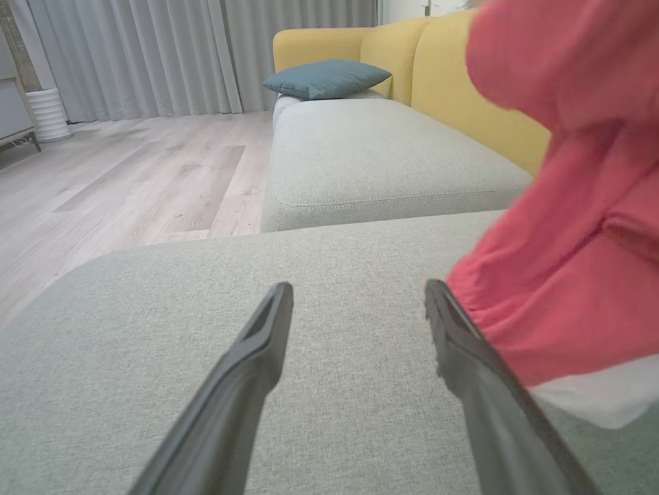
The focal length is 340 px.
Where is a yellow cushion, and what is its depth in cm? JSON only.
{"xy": [447, 98], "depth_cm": 113.6}
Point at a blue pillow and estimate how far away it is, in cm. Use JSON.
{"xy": [327, 80], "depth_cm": 150.5}
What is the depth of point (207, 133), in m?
2.58
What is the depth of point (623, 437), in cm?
18.7
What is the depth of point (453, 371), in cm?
8.1
